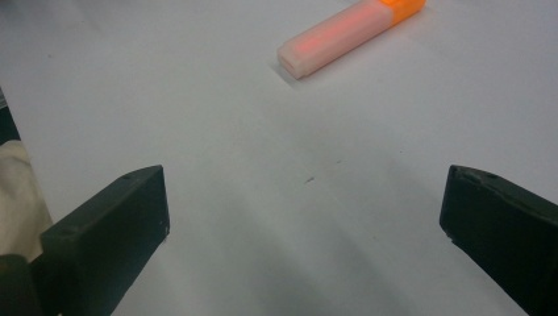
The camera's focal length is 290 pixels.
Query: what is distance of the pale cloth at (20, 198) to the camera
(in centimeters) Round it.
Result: Approx. 20 cm
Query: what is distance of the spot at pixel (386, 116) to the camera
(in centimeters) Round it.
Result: Approx. 17 cm
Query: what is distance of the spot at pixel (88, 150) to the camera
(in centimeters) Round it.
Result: Approx. 17 cm
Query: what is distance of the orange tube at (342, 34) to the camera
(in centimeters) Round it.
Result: Approx. 18 cm
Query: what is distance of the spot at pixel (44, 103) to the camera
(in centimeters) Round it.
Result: Approx. 19 cm
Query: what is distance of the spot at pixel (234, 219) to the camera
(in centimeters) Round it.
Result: Approx. 14 cm
